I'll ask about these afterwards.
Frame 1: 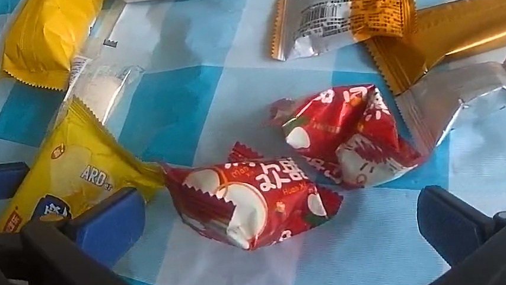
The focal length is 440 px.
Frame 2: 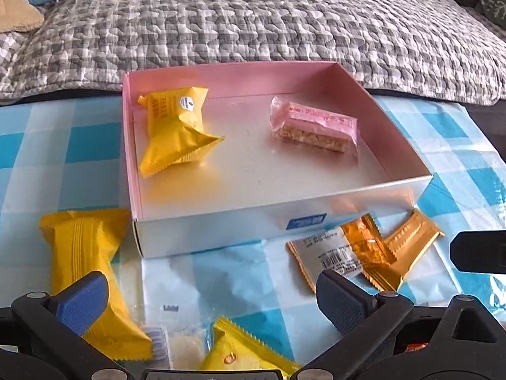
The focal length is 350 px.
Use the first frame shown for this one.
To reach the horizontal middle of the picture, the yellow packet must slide right.
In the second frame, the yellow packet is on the left.
